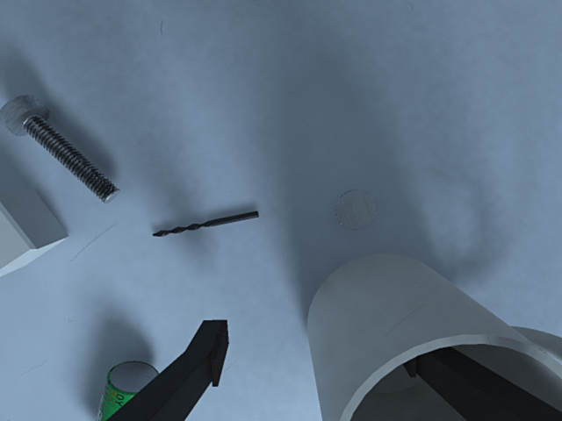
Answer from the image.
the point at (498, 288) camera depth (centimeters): 19
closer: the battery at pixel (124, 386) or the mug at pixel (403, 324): mug
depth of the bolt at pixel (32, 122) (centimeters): 16
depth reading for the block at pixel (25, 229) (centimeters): 16
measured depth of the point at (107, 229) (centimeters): 18
